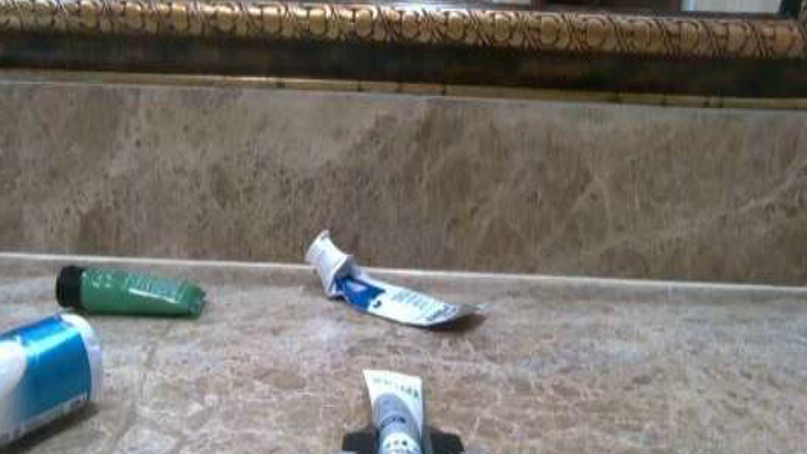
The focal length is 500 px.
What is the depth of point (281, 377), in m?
0.298
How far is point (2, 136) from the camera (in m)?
0.451
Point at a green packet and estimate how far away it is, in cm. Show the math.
Position in the image: (127, 290)
Opposite edges: (55, 288), (204, 299)
Size in pixels = sqrt((204 - 55)^2 + (299 - 288)^2) = 149 px
Actual size ≈ 10.2 cm
Depth = focal length * actual size / size in pixels = 500 * 10.2 / 149 = 34.2 cm
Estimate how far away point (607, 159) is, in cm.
44.4
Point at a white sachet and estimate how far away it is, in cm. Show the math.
Position in the image: (389, 296)
Opposite edges: (307, 252), (442, 326)
Size in pixels = sqrt((442 - 307)^2 + (326 - 252)^2) = 154 px
Actual size ≈ 12.1 cm
Depth = focal length * actual size / size in pixels = 500 * 12.1 / 154 = 39.3 cm
